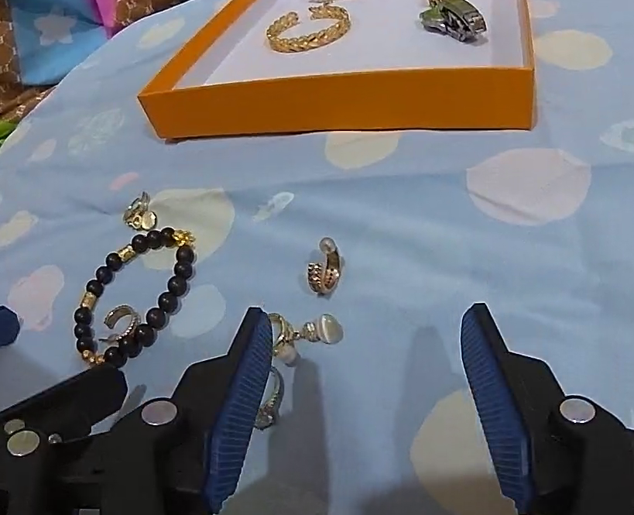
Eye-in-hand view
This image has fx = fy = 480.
Can you tell how far the earrings at column 310, row 331 is from the camera? The earrings at column 310, row 331 appears at a camera distance of 159 millimeters.
Estimate how far from the lens the orange box at column 349, row 104 is. In camera coordinates, the orange box at column 349, row 104 has a depth of 210 millimeters.
Please report the distance between the lens and the spot at pixel column 342, row 362. The spot at pixel column 342, row 362 has a depth from the camera of 152 millimeters.
Of the spot at pixel column 6, row 321 and the spot at pixel column 296, row 452, which lies nearer to the camera? Of the spot at pixel column 6, row 321 and the spot at pixel column 296, row 452, the camera is closer to the spot at pixel column 296, row 452.
Determine whether the spot at pixel column 251, row 333 is positioned farther from the camera than the spot at pixel column 570, row 175. Return a boolean. False
